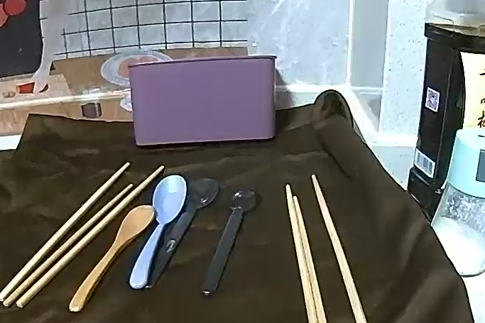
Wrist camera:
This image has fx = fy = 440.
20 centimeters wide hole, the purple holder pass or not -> yes
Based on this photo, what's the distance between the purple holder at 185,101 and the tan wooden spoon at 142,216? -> Approximately 18.4 centimeters.
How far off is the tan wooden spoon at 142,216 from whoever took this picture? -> It's about 41.4 centimeters away.
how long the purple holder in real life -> It measures roughly 18.0 centimeters.
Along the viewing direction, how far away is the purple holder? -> The depth is 52.9 centimeters.
